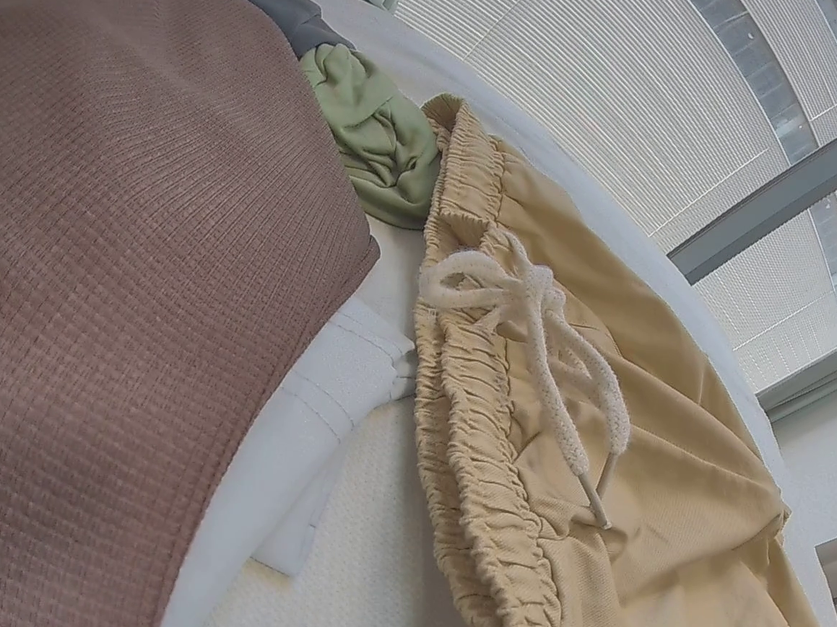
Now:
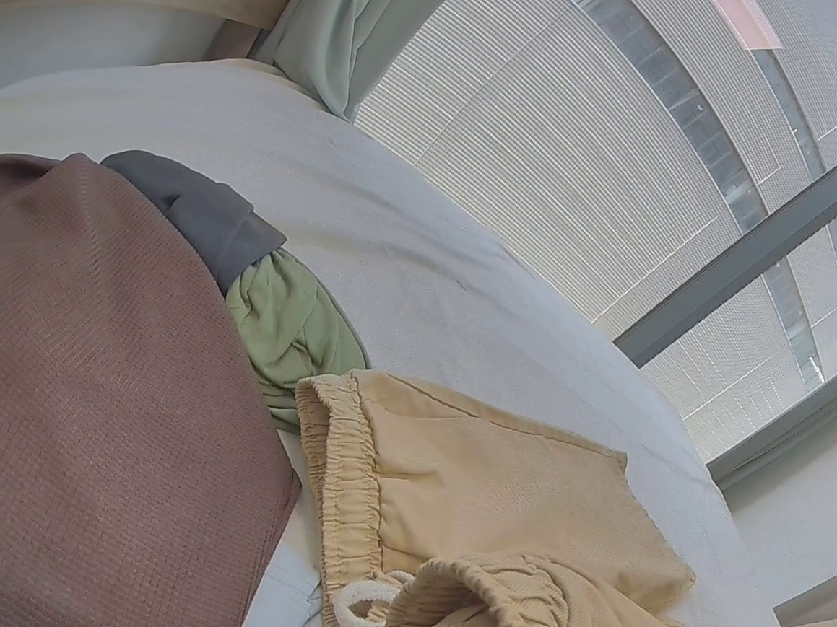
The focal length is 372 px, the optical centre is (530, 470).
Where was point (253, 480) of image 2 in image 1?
[324, 212]
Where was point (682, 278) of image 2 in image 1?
[729, 203]
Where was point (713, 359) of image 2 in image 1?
[755, 294]
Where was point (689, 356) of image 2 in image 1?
[730, 288]
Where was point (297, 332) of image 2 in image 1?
[381, 105]
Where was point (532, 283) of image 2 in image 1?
[579, 188]
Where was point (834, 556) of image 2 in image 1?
out of view
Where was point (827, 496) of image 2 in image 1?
out of view
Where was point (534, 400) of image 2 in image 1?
hidden
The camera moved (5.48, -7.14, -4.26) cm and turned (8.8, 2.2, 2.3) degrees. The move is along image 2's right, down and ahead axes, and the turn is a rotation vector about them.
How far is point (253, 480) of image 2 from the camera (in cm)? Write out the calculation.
Match in image 1: (324, 212)
Lens distortion: too large to triangulate
Estimated depth ≈ 14.9 cm
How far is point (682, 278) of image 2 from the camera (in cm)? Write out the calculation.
Match in image 1: (729, 203)
Lens distortion: too large to triangulate
Estimated depth ≈ 122.4 cm
